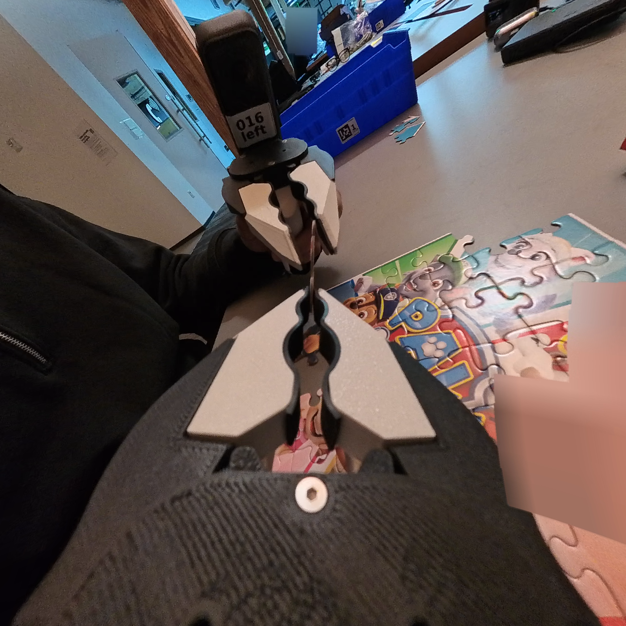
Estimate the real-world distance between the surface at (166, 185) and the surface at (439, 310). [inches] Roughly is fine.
178 inches
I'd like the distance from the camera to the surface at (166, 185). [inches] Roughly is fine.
147 inches
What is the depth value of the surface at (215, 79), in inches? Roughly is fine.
8 inches
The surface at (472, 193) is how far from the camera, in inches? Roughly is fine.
10 inches
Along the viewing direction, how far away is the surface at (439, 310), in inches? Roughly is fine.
8 inches
